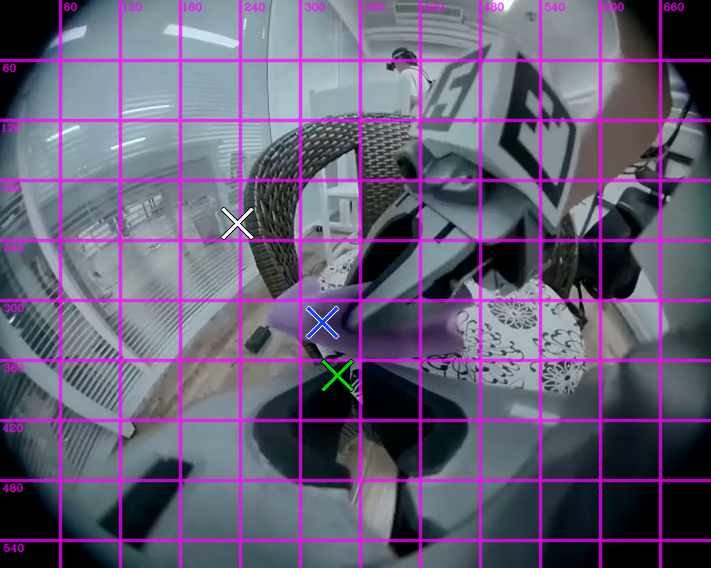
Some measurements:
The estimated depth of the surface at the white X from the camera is 77 cm.
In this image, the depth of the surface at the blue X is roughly 13 cm.
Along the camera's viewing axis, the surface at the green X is 7 cm out.
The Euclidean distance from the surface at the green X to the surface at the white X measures 100 cm.
